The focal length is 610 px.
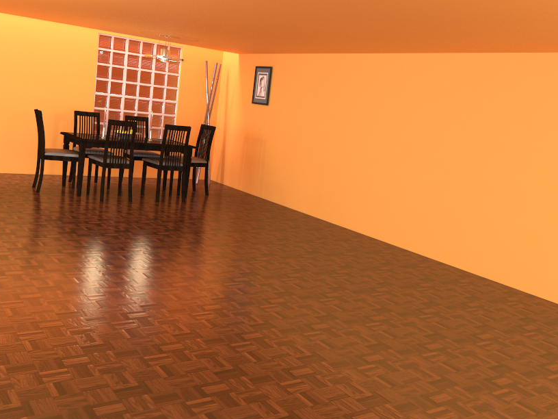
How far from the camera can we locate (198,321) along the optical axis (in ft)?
10.2

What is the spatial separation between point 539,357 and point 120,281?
2.35 meters

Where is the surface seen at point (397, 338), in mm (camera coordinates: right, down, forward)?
(620, 673, 3165)

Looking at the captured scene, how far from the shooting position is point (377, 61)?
223 inches

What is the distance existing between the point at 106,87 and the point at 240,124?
169cm

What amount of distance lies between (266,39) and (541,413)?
415cm

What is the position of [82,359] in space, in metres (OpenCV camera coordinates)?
(-0.81, 0.62, 2.53)

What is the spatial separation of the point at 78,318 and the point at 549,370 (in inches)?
91.2

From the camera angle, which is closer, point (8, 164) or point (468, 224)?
point (468, 224)

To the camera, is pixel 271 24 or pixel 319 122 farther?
pixel 319 122

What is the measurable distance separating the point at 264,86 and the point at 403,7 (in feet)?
13.6

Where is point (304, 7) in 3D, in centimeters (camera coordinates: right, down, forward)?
(15, -120, 358)

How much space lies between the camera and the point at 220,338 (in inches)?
114

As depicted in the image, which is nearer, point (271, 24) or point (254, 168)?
point (271, 24)

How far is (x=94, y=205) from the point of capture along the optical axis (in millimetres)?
5716

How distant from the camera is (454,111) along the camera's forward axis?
16.1 ft

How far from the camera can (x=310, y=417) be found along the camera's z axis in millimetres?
2259

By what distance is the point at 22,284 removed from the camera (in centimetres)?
335

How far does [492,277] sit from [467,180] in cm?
79

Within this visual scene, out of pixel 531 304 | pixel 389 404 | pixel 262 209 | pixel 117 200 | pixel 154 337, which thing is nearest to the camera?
pixel 389 404

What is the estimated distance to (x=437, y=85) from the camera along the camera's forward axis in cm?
506

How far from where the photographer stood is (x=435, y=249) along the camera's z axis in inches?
200

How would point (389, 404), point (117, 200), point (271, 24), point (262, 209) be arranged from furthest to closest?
1. point (262, 209)
2. point (117, 200)
3. point (271, 24)
4. point (389, 404)
